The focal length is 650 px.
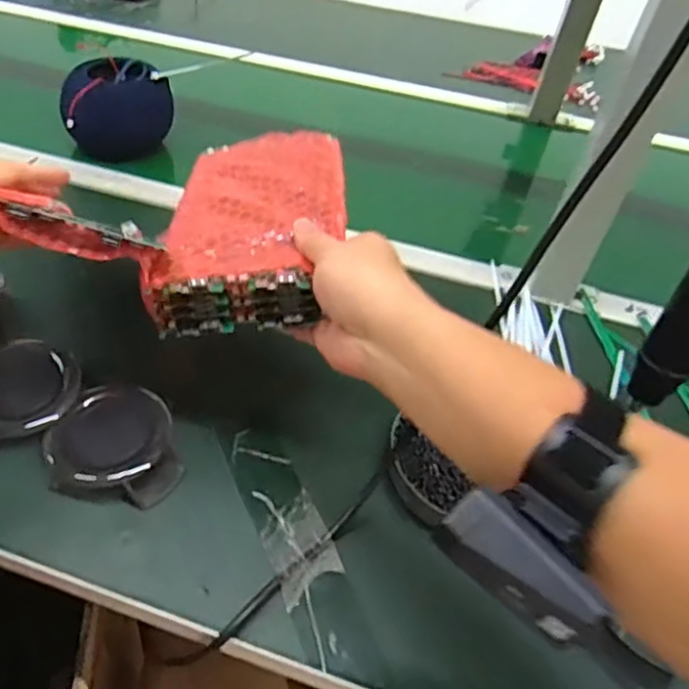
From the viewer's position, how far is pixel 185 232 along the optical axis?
0.472 metres

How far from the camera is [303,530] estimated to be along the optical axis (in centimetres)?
46.1

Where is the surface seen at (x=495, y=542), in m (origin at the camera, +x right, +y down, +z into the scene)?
(0.064, 0.084, 0.308)

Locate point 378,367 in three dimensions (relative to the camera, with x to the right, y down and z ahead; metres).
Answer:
(0.018, 0.012, 0.374)

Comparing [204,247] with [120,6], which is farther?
[120,6]

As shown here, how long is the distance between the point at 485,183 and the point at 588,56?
589mm

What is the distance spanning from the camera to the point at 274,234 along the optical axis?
17.96 inches

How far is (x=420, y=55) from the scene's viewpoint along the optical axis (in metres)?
1.367

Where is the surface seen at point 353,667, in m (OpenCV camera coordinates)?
(0.002, 0.186, 0.411)

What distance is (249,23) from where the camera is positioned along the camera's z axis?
1.320 metres

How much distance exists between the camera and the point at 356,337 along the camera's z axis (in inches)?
15.05

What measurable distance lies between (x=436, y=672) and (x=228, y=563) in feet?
0.455

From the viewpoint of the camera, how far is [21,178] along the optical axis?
1.381 feet

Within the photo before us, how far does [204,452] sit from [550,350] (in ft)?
1.110

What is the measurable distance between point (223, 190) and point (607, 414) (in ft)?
1.077

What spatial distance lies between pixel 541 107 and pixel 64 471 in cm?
88.5

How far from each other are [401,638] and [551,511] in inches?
6.48

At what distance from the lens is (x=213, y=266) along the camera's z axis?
436 mm

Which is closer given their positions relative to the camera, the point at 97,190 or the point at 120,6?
the point at 97,190

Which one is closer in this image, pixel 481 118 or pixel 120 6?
pixel 481 118

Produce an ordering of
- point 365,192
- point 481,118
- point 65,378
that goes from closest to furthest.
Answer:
point 65,378, point 365,192, point 481,118

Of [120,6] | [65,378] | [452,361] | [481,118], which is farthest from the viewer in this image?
[120,6]

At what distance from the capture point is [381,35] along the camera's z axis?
136.0 centimetres
